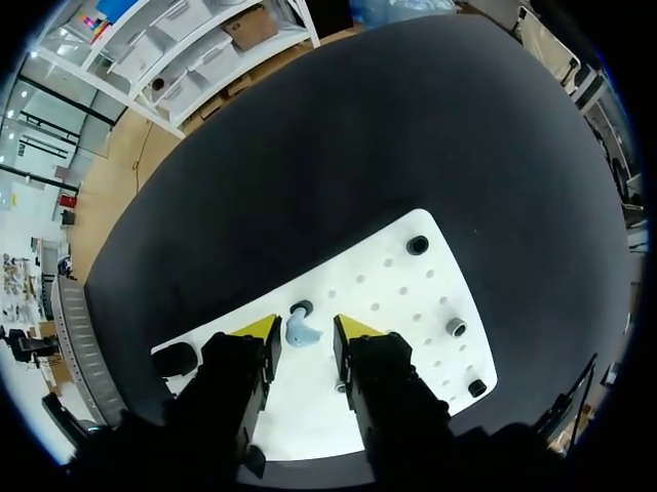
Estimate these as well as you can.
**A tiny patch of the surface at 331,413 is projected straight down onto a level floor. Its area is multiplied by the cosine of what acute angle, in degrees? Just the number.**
1

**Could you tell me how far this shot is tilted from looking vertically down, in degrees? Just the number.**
11

